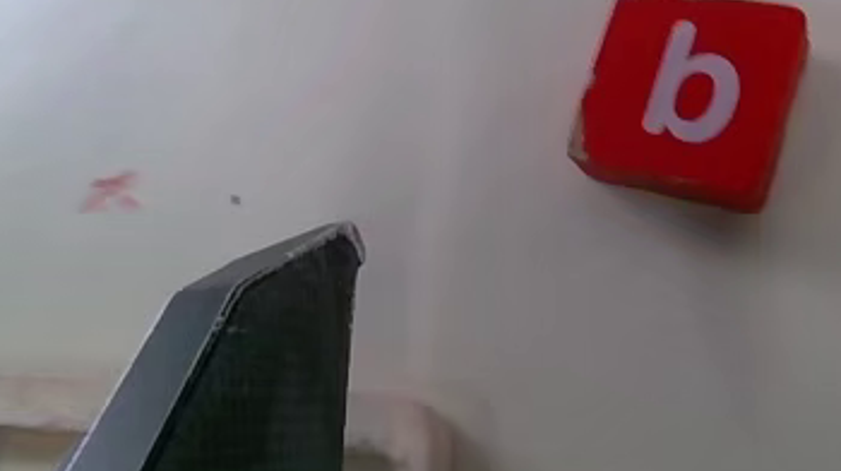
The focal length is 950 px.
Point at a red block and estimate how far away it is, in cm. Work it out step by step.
Location: (688, 102)
Edge pixels: (595, 65), (784, 118)
Apparent size = √((784 - 595)² + (118 - 65)²) = 196 px
Actual size ≈ 2.9 cm
Depth = focal length · actual size / apparent size = 950 · 2.9 / 196 = 14.1 cm
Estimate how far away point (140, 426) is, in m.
0.066
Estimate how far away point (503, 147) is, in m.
0.156
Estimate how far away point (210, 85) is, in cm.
17.9
